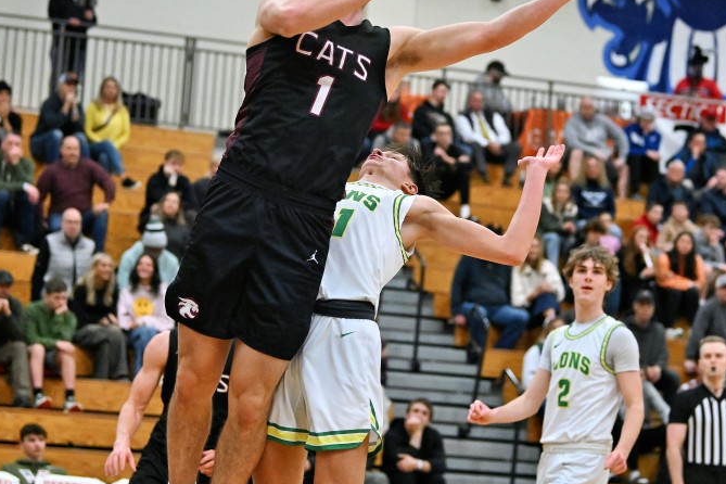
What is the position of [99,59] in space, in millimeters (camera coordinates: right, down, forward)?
(-4024, -2796, 21435)

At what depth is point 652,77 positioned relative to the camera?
23.7m

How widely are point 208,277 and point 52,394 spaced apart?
9.10 metres

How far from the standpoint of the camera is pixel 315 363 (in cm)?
555

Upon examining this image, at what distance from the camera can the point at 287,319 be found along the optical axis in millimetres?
5178

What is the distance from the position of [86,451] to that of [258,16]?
8526 millimetres

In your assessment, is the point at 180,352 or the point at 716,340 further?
the point at 716,340

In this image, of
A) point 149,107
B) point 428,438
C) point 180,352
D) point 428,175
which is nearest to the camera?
point 180,352

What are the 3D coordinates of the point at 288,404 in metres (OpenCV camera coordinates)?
(-0.29, 0.64, 5.53)

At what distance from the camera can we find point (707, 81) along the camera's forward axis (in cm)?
2294

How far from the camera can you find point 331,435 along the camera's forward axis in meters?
5.48

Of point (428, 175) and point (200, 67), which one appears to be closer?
point (428, 175)

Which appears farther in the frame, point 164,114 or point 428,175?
point 164,114

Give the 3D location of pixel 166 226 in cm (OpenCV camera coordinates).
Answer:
(-217, -18, 1558)

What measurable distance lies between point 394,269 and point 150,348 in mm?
1942

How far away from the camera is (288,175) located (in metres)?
5.13

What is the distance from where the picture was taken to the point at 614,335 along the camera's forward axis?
29.4 feet

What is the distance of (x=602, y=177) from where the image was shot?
1796 cm

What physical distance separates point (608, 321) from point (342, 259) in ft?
12.3

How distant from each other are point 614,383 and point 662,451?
531 centimetres

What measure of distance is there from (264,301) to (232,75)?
54.7ft

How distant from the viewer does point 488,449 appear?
48.2 feet

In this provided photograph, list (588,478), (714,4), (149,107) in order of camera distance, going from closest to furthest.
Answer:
(588,478), (149,107), (714,4)
